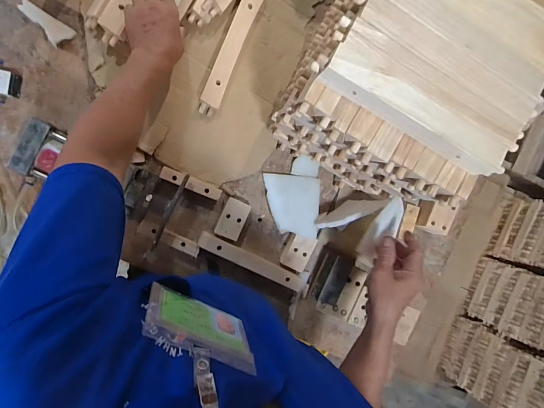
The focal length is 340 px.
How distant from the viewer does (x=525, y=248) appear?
1.528 meters

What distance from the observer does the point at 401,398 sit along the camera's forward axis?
185.0cm

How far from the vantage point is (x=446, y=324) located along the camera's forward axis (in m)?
1.652

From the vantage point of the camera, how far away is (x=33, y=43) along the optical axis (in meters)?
0.584

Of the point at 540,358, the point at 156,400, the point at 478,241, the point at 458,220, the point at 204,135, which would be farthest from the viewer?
the point at 478,241

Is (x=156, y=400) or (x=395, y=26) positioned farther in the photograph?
(x=395, y=26)

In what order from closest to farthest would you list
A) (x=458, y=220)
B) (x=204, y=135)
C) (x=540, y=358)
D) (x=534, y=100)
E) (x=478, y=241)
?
1. (x=534, y=100)
2. (x=204, y=135)
3. (x=458, y=220)
4. (x=540, y=358)
5. (x=478, y=241)

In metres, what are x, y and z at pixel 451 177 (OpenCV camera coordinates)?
(0.236, -0.035, 0.477)

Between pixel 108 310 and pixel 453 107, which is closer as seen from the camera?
pixel 108 310

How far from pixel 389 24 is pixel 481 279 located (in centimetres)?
158.5

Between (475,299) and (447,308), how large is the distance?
128 mm

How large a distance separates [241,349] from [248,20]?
1.975 feet

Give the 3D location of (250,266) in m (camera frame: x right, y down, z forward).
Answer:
(-0.046, 0.125, 0.670)

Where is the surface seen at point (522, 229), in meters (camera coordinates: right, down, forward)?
(1.066, 0.110, 1.576)

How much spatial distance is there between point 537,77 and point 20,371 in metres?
0.604

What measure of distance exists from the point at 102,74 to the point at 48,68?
0.110m

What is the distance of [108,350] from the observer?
0.733 ft

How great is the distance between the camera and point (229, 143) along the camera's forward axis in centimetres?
67.9

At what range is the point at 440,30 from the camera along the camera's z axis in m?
0.421

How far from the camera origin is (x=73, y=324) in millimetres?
218

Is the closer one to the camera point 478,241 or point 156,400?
point 156,400

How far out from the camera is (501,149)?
17.50 inches

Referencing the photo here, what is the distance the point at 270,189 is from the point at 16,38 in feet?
1.818
